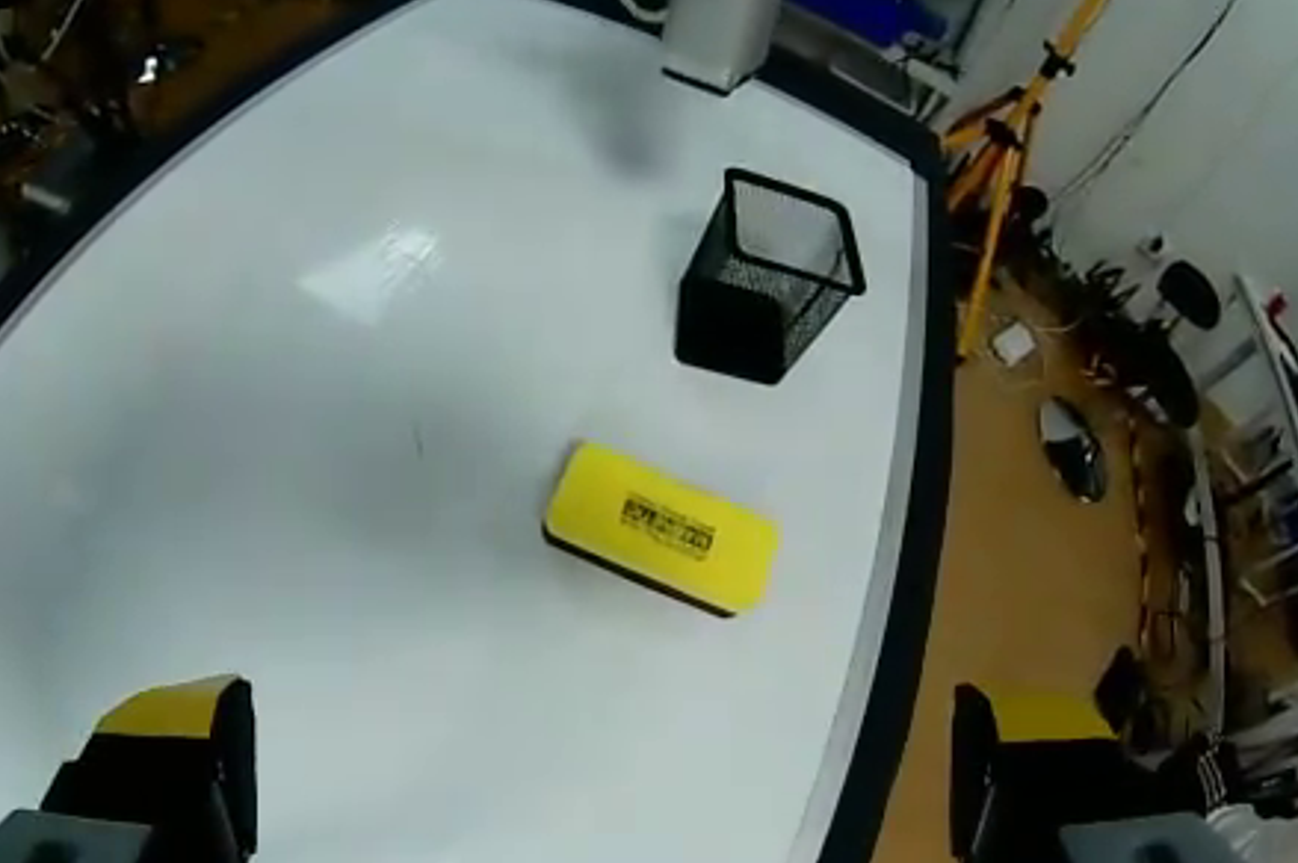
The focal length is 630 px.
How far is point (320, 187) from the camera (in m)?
0.385
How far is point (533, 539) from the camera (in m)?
0.300
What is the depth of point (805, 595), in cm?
31.6
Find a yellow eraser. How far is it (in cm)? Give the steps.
Pixel: (619, 512)
Edges: (560, 487), (768, 578)
Span in the image = √((768 − 560)² + (578 − 487)²) = 227 px
Actual span ≈ 11.0 cm
Depth = focal length × actual span ÷ span in the image = 630 × 11.0 ÷ 227 = 30.5 cm
